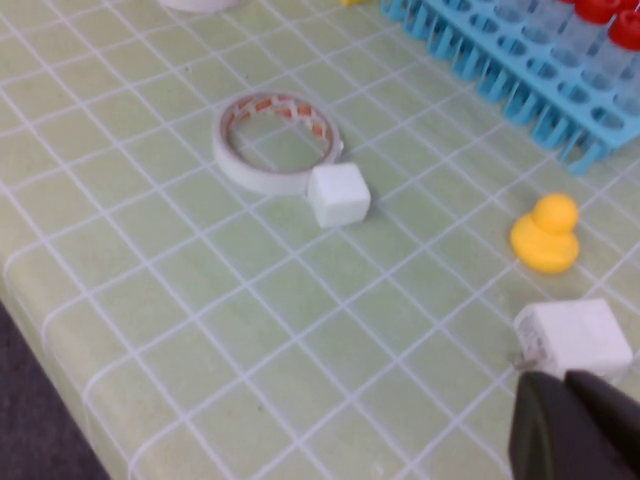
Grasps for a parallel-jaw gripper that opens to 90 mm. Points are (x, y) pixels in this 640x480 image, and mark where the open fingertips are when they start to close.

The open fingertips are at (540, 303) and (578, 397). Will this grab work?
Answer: Yes

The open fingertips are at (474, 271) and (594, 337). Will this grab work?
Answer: No

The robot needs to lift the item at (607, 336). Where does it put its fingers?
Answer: [[506, 336], [626, 374]]

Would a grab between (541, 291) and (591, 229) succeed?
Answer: No

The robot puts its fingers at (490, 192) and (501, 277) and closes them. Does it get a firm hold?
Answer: No

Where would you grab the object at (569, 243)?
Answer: [[533, 196], [557, 293]]

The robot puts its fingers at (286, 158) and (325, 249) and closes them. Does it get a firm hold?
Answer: Yes

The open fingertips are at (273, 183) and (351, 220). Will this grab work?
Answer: No

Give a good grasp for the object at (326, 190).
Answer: [[261, 158], [284, 207]]

